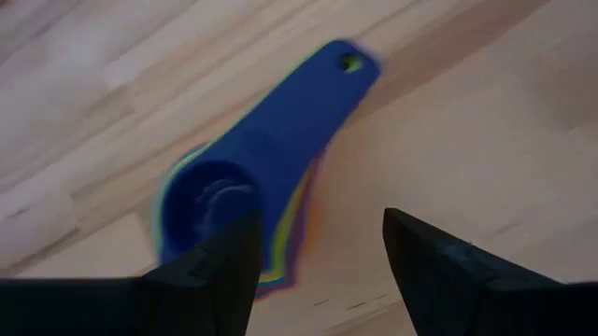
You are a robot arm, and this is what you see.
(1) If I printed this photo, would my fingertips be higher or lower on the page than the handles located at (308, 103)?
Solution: Lower
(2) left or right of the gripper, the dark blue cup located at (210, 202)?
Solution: Left
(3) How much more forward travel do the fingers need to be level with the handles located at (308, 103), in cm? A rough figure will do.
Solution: Approximately 4 cm
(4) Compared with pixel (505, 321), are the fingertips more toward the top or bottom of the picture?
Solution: Top
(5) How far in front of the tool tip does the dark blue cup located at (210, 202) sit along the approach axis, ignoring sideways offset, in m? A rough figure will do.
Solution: Approximately 0.03 m
